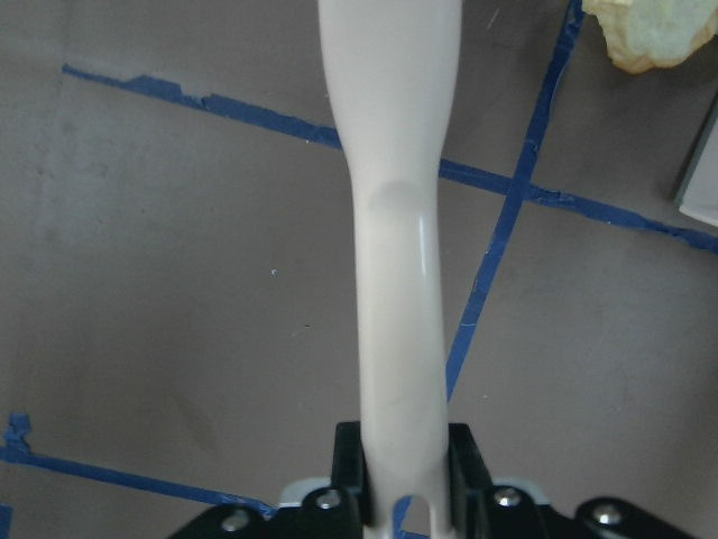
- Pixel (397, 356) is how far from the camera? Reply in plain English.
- The z-distance from the camera to pixel (397, 356) is 5.5 in.
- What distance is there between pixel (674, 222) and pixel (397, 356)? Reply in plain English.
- The Euclidean distance from pixel (674, 222) to pixel (397, 356) measures 9.5 in.
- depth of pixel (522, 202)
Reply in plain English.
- The distance between the lens and pixel (522, 202) is 11.5 in.
